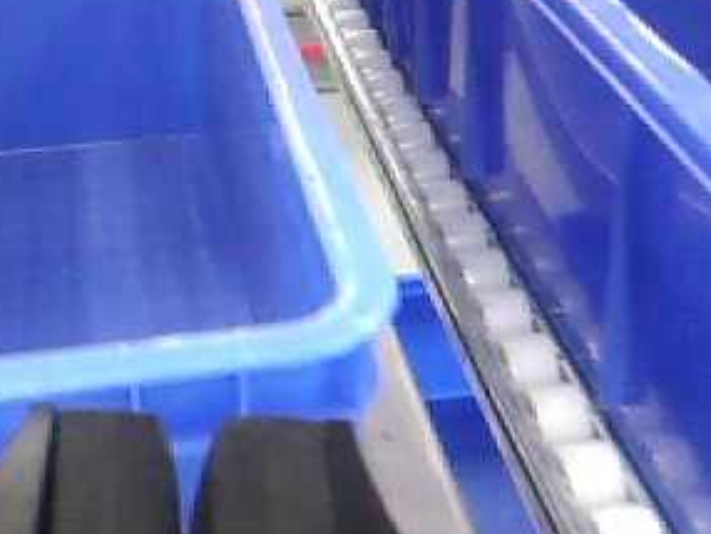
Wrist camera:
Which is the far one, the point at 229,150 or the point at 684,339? The point at 229,150
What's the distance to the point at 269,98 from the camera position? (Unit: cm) About 42.5 centimetres
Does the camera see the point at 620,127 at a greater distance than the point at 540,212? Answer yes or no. No
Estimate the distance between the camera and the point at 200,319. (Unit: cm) About 56.0 centimetres
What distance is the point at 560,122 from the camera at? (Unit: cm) About 52.3 centimetres
